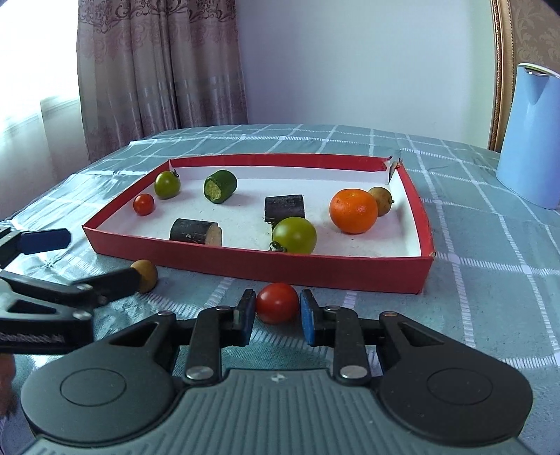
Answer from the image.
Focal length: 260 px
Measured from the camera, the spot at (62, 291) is 9.4 cm away.
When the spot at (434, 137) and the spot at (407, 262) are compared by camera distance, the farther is the spot at (434, 137).
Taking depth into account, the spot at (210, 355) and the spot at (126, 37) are 116.3 cm apart.
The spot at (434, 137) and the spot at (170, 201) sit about 102.9 cm from each other.
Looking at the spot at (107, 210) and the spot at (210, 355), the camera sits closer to the spot at (210, 355).
